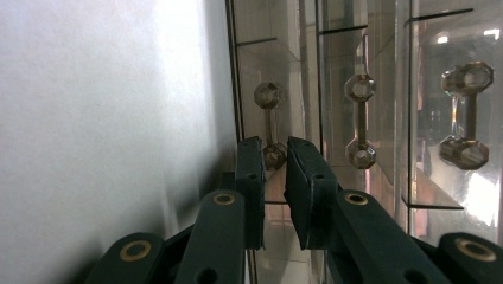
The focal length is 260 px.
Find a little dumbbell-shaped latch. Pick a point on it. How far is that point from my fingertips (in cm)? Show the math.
Where the fingertips would meet: pixel (271, 156), depth ≈ 11.2 cm
Little dumbbell-shaped latch: pixel (466, 79), depth ≈ 8.1 cm
Ahead = object depth − fingertip depth = 8.1 − 11.2 = -3.1 cm
Right of the fingertips ≈ 6.0 cm
Down from the fingertips ≈ -2.6 cm
Total distance = √(ahead² + right² + down²) = √((-3.1)² + 6.0² + (-2.6)²) = 7.2 cm
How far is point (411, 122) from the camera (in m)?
0.10
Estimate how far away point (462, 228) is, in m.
0.10
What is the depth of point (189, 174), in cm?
8.2
